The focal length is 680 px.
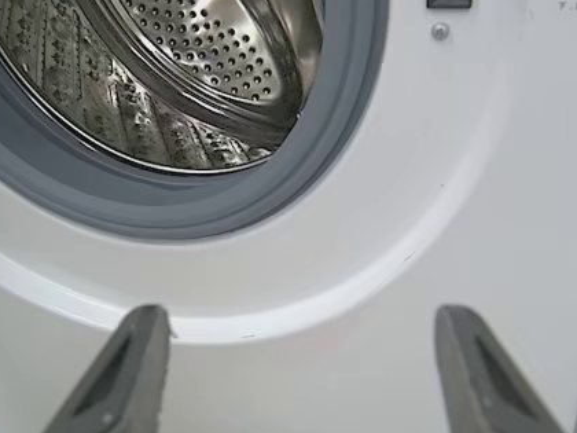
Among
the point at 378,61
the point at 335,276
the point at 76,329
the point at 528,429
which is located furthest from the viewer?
the point at 76,329

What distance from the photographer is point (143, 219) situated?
0.485m

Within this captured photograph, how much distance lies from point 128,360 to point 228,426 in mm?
486

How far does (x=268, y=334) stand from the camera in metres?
0.482

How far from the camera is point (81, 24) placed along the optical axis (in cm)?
79.2

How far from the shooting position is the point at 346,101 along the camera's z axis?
0.394 m

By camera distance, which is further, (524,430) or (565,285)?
(565,285)

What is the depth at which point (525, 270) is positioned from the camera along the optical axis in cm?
39.6

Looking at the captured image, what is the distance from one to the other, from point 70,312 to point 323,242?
0.732 ft

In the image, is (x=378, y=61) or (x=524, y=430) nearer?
(x=524, y=430)

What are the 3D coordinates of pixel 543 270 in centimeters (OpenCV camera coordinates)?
(14.6, 3.2, 39.3)

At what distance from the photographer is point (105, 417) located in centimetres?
8.5

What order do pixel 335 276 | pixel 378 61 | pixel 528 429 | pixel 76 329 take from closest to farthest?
pixel 528 429 < pixel 378 61 < pixel 335 276 < pixel 76 329

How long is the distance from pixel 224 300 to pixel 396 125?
0.615ft

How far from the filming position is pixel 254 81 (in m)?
0.818

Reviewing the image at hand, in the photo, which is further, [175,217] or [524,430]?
[175,217]

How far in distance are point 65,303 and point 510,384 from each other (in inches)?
19.56

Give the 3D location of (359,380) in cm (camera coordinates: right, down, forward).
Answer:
(4.9, 11.9, 48.3)

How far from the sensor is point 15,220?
1.727 feet

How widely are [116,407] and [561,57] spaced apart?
0.994 ft

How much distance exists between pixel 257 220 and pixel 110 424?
1.238 ft

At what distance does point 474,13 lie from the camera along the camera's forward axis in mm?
351

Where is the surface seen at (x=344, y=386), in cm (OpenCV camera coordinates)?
(3.9, 12.6, 49.0)
